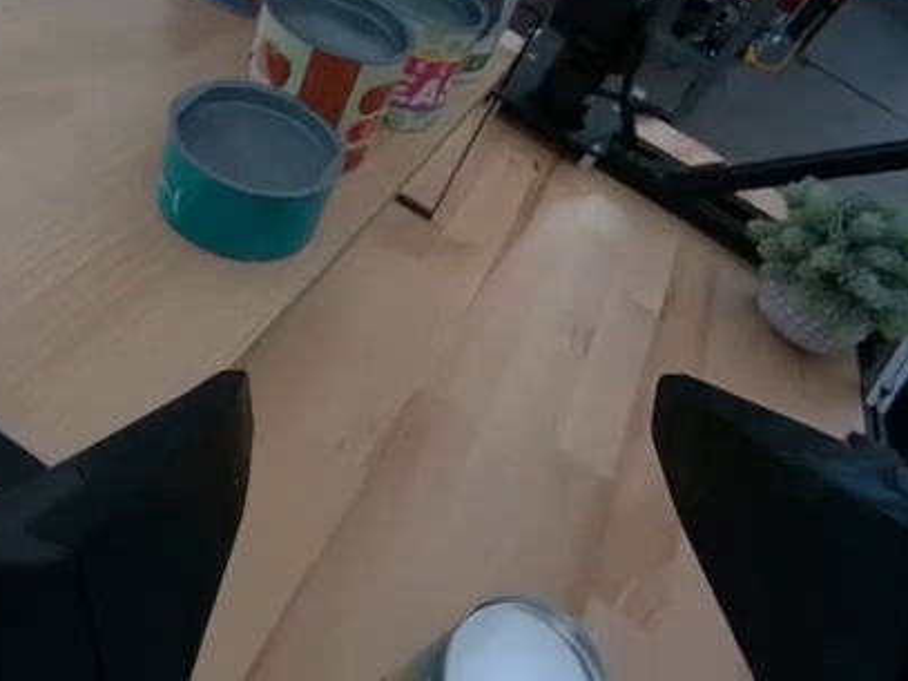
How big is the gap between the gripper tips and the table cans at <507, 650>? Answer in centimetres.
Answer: The gap is 19.2 centimetres.
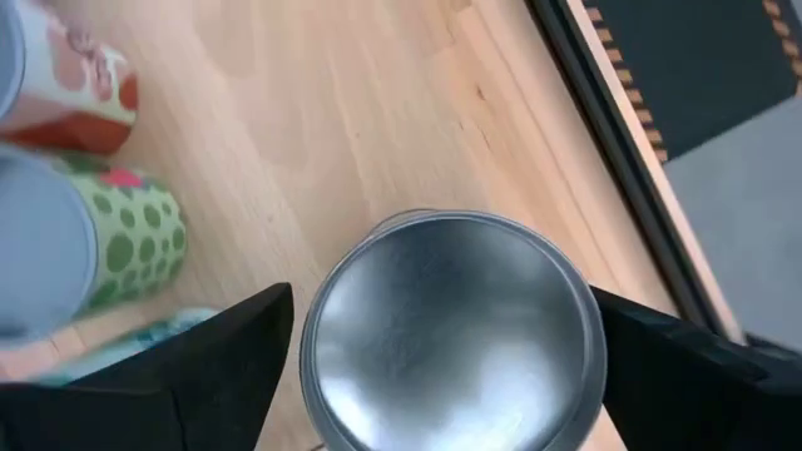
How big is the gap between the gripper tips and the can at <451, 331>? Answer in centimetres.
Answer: The gap is 2.2 centimetres.
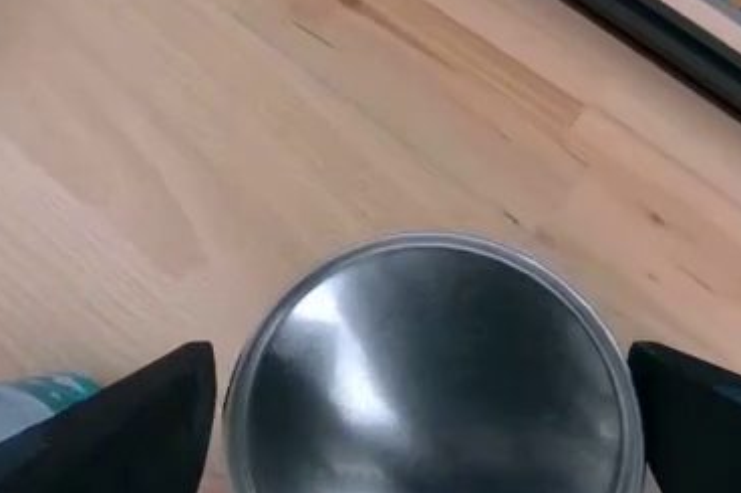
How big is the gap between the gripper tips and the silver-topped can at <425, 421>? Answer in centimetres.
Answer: The gap is 1.1 centimetres.
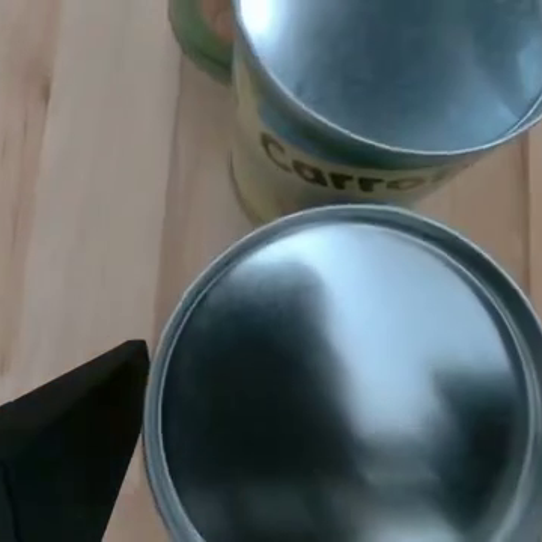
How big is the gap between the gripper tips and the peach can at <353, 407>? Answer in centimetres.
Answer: The gap is 3.4 centimetres.
